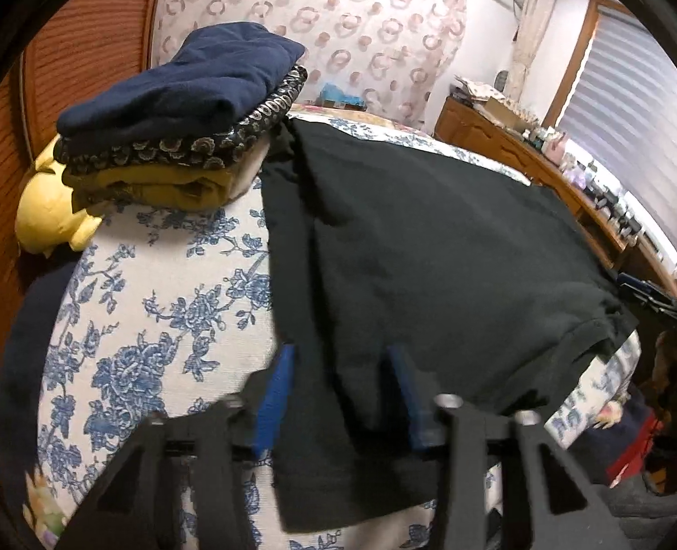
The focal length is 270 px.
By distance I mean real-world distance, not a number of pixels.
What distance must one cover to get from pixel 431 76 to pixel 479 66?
0.495 m

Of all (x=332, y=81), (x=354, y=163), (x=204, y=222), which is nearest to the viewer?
(x=204, y=222)

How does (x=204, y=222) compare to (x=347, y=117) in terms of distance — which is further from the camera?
(x=347, y=117)

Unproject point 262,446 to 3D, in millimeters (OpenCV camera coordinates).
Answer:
(-22, 48, 65)

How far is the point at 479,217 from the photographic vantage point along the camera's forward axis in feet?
0.778

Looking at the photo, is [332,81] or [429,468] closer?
[429,468]

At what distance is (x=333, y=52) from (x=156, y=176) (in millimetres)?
2017

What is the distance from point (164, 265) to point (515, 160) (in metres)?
1.784

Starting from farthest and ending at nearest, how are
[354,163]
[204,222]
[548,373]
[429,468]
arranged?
[354,163] → [204,222] → [548,373] → [429,468]

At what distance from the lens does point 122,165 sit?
136 mm

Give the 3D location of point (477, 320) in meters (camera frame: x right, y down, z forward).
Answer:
(0.084, 0.027, 0.150)

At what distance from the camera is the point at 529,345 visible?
0.461 ft

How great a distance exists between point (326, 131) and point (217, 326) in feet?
0.736

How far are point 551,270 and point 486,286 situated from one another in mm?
131

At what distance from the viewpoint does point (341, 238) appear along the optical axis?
17.0 cm

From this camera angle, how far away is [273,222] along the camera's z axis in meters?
0.187

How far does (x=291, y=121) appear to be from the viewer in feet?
0.826

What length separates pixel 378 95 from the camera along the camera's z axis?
1753 millimetres

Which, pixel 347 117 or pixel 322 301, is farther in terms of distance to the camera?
pixel 347 117

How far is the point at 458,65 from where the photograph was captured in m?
1.579

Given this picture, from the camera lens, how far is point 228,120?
0.431ft

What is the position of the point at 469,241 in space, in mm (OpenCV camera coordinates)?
(109, -29, 209)

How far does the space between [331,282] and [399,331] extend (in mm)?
45
